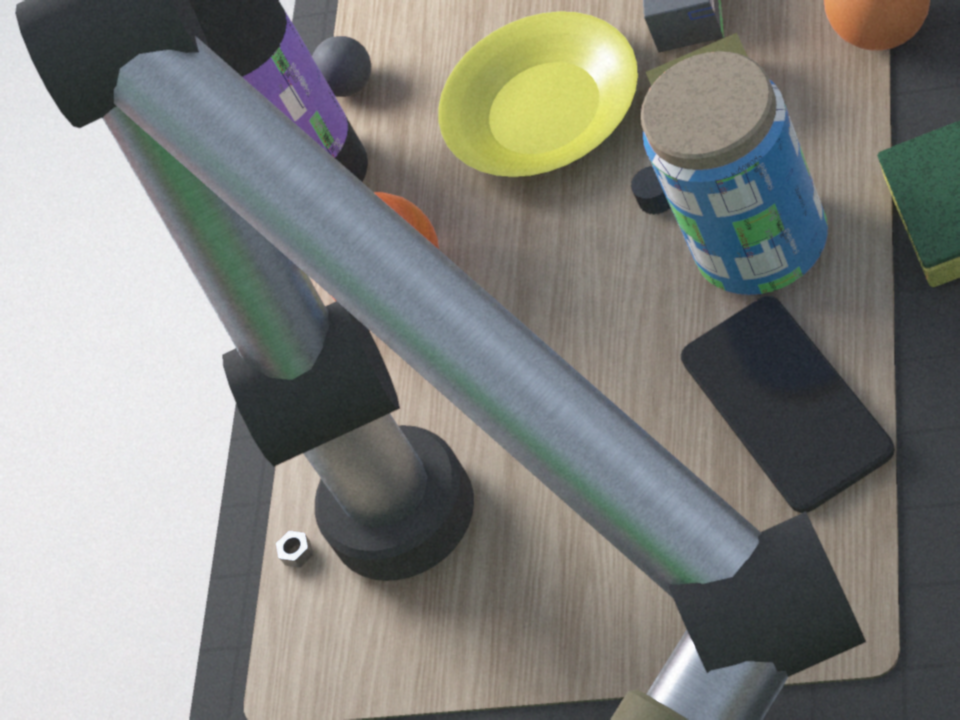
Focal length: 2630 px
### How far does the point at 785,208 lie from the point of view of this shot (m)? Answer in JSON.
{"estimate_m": 1.59}

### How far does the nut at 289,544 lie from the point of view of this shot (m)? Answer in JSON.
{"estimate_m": 1.65}

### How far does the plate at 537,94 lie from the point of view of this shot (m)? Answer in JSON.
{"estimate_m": 1.79}

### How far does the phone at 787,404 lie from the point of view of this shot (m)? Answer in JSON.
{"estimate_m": 1.58}

